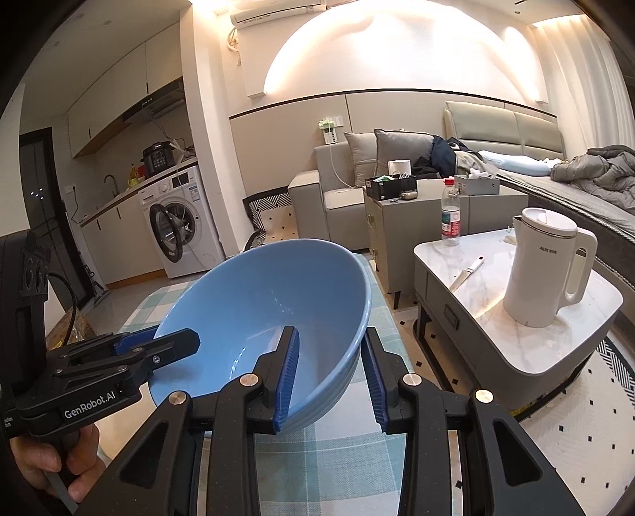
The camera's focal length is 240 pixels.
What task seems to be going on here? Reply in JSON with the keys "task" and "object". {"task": "handling a bowl with a hand-held gripper", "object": "light blue bowl"}
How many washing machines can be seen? There is one washing machine.
Quick one: depth of the marble side table at column 496, row 313? [cm] 45.1cm.
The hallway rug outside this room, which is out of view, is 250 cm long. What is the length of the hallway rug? The hallway rug is 250 cm long.
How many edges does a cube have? A cube has twelve edges.
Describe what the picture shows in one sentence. A hand-held black gripper is positioned at a light blue bowl over a checked tablecloth in a small apartment with a washing machine, a grey armchair, a bed and a marble-topped table.
